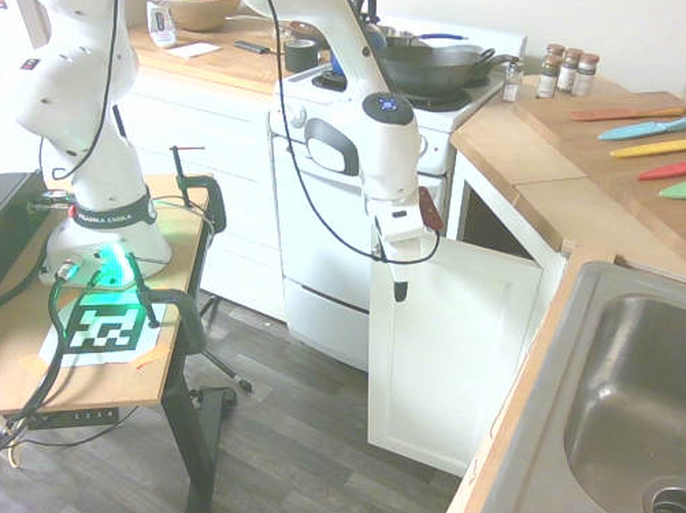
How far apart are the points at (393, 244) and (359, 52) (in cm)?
28.4
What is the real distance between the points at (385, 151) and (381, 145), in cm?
0.9
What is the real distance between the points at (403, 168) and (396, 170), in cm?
1.0
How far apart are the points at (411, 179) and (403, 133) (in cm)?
8.4
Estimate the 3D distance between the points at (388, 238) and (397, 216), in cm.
3.6
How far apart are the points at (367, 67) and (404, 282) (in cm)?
34.0
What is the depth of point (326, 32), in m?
0.77
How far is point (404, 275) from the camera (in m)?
0.82
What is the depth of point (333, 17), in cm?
73.7
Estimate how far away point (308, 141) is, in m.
0.77
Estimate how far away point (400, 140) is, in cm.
71.3
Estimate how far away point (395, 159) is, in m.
0.73
